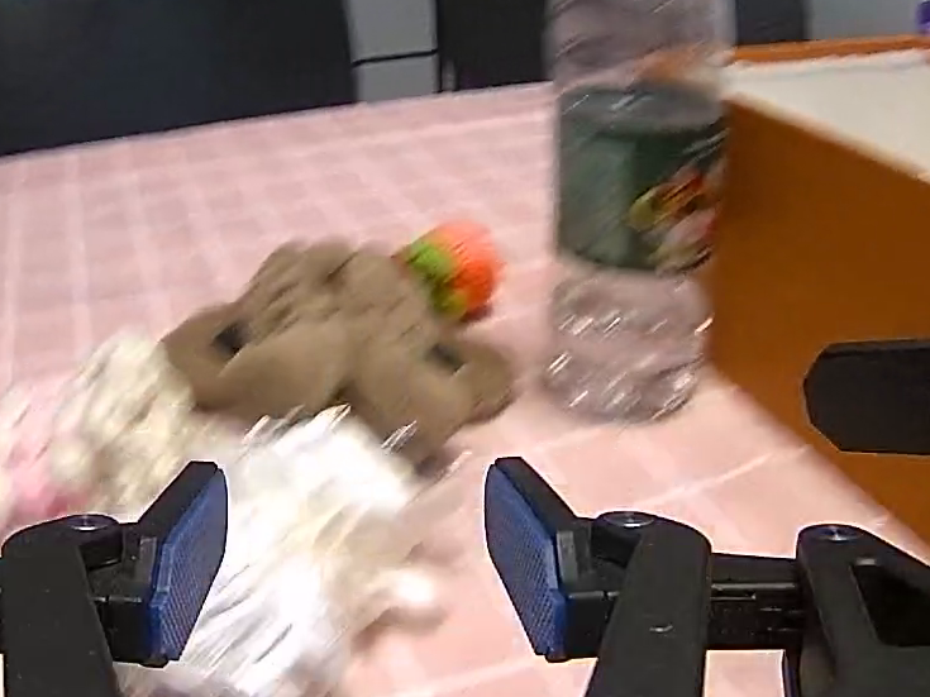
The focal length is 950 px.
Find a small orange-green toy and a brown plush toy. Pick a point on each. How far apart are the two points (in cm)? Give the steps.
Small orange-green toy: at (453, 267), depth ≈ 39.0 cm
Brown plush toy: at (339, 349), depth ≈ 29.8 cm
Offset in the image plane ≈ 5.2 cm
Depth offset = 39.0 − 29.8 = 9.2 cm
Straight-line distance = √(offset in the image plane² + depth offset²) = √(5.2² + 9.2²) = 10.6 cm
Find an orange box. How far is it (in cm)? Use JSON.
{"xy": [858, 299], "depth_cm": 26.4}
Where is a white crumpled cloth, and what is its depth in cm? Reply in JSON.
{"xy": [314, 552], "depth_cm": 22.1}
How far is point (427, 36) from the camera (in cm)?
218.1
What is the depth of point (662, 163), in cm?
28.5
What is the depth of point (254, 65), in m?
0.771
